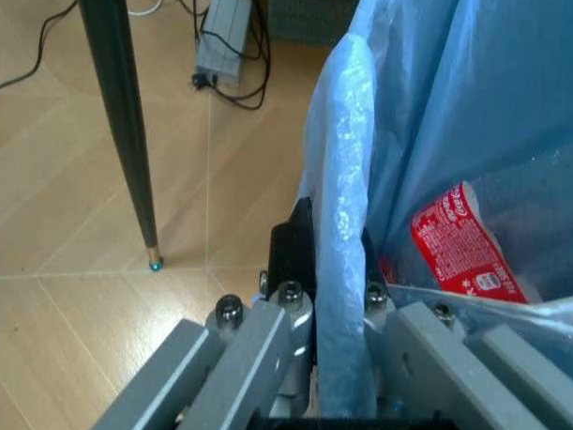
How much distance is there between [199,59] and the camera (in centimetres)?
93.5

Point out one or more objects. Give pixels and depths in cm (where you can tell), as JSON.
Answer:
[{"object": "bin", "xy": [343, 225]}, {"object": "black leg", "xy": [118, 113], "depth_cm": 41.6}, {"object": "red label", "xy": [459, 244]}]

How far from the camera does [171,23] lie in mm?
1014

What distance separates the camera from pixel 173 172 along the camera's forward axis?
85.3cm

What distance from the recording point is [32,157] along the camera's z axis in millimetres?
808

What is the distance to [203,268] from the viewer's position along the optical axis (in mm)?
784

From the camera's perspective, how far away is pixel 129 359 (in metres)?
0.69

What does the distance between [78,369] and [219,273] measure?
1.124 ft

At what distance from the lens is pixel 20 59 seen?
0.89 metres

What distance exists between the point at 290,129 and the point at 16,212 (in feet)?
2.42

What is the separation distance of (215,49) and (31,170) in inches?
21.92

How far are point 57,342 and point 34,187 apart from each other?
0.31 meters

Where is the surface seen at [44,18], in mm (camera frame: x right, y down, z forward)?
(-748, -455, 949)

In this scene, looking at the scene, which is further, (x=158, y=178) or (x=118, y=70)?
(x=158, y=178)

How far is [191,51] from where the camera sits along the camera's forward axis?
3.256 ft

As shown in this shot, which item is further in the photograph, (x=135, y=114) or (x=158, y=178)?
(x=158, y=178)

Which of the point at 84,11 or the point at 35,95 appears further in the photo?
the point at 35,95

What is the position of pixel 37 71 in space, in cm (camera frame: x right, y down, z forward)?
(-72.1, -31.1, 88.9)
